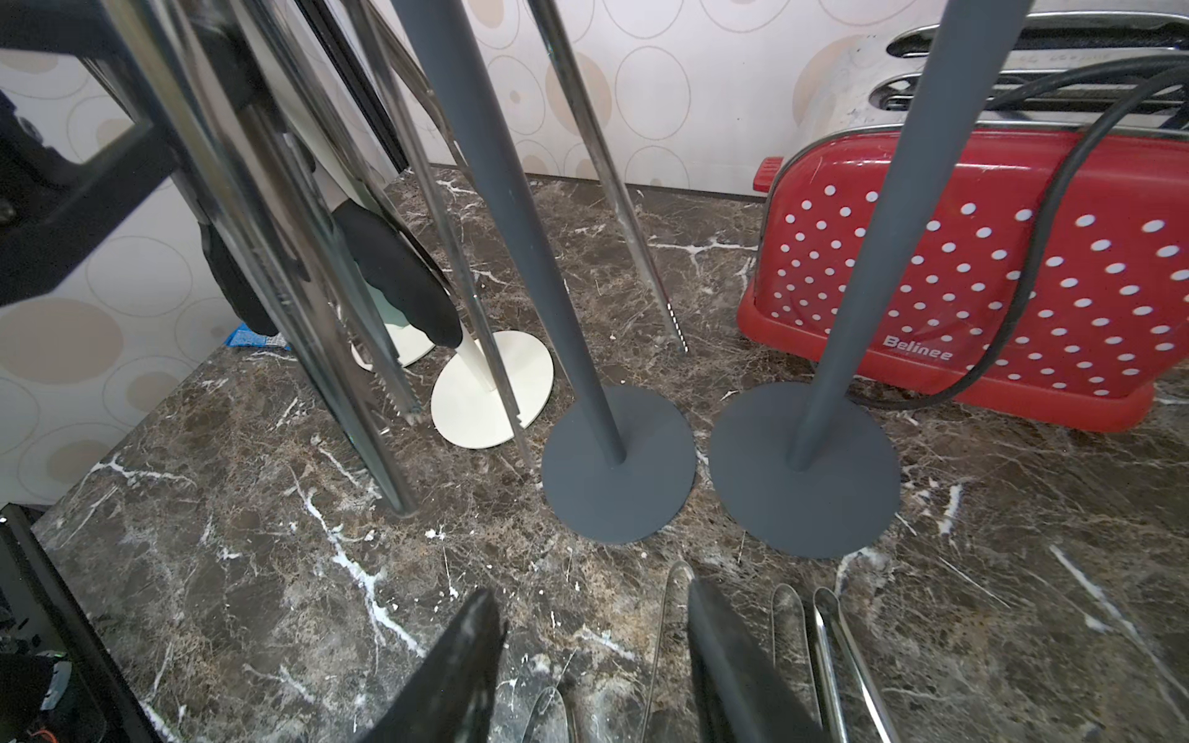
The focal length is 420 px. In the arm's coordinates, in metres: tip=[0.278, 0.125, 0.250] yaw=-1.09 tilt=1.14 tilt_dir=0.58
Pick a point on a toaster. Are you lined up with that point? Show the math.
Toaster: at (965, 277)
Spot straight below the gripper: (670, 678)
Gap right in the picture: about 0.210 m
Gap up in the picture: about 0.185 m
Picture right, in the arm's axes = (cos(yaw), sin(yaw)) = (cos(-1.09), sin(-1.09)) = (0.462, -0.887)
Picture up, in the arm's axes = (-sin(yaw), cos(yaw)) = (0.887, 0.462)
Move = gap right * picture right + gap up * picture up = 0.210 * (0.462, -0.887) + 0.185 * (0.887, 0.462) = (0.261, -0.101) m
New position = tip + move = (0.278, 0.125) + (0.261, -0.101) = (0.539, 0.024) m
Length of the move = sqrt(0.261^2 + (-0.101)^2) = 0.280 m
Lined up (within 0.02 m)? 0.280 >= 0.02, so no
